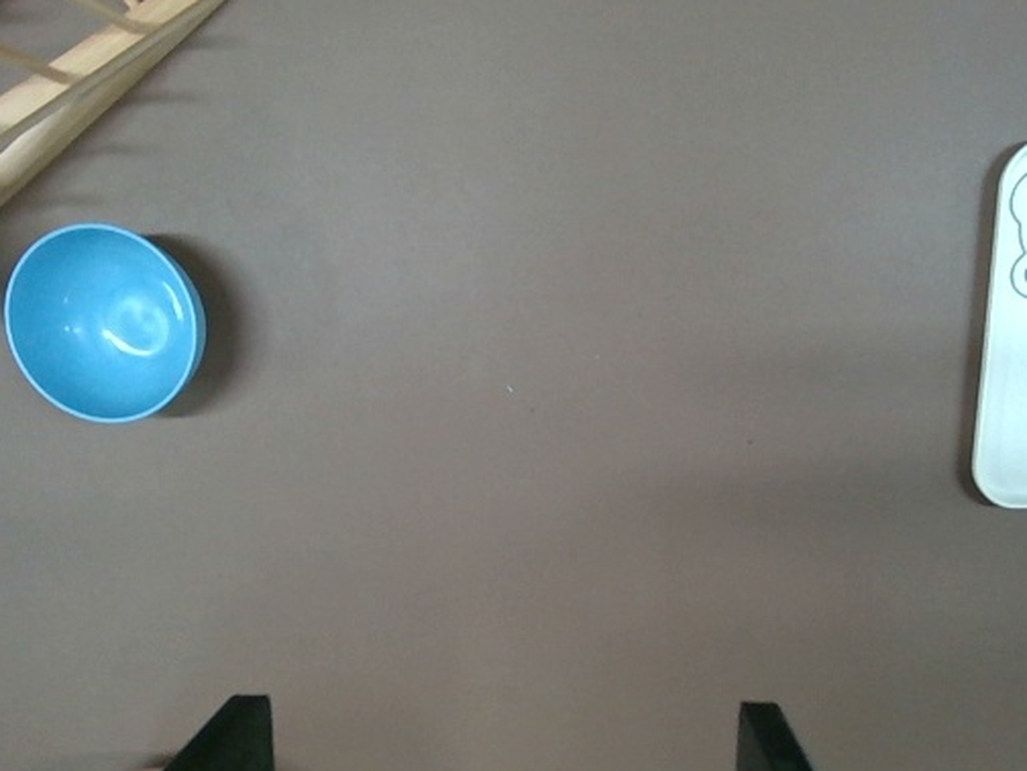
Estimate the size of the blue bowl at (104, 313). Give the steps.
True size ≈ 13.2 cm
Edge pixels: (37, 388), (168, 256)
Size in pixels = √((168 - 37)² + (388 - 256)²) = 186 px
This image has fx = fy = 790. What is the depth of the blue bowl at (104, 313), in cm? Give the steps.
Distance from the camera = focal length · true size / size in pixels = 790 · 13.2 / 186 = 56.1 cm
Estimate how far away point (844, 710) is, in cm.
63.3
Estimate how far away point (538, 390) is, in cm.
59.2
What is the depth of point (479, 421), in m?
0.597
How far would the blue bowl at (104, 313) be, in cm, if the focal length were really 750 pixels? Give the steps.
Distance from the camera = focal length · true size / size in pixels = 750 · 13.2 / 186 = 53.2 cm
